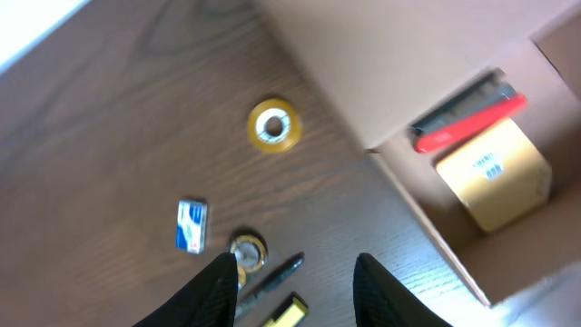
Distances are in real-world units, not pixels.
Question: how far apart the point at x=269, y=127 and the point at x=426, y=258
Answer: 21.3 centimetres.

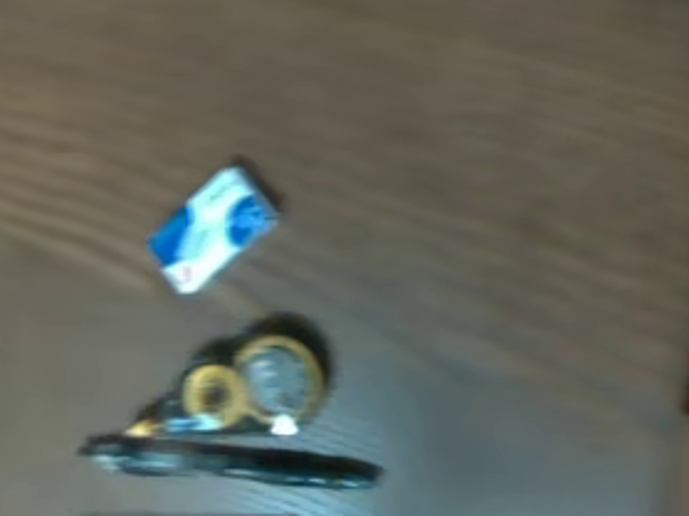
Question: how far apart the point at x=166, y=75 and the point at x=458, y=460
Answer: 21.9 centimetres.

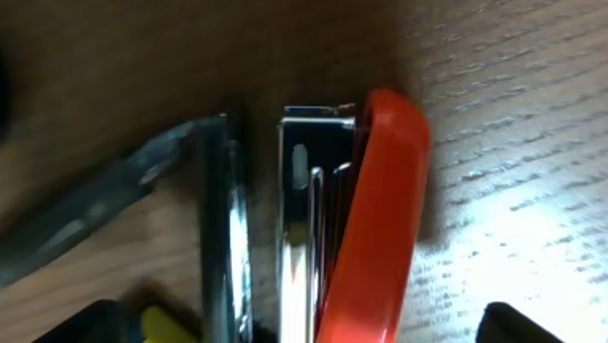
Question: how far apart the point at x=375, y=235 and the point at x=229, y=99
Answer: 3.9 centimetres.

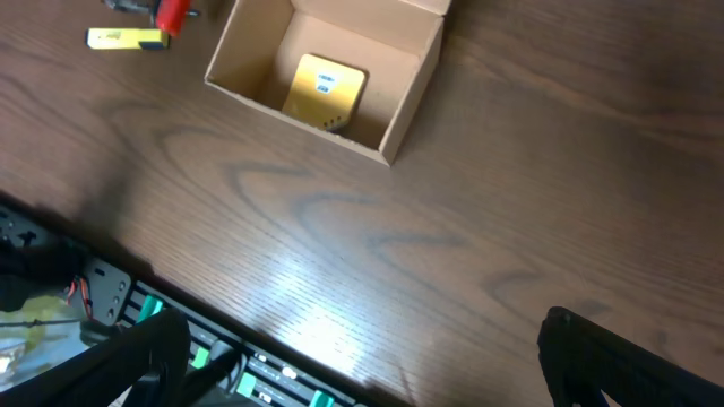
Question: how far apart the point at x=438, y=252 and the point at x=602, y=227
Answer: 17.3 centimetres.

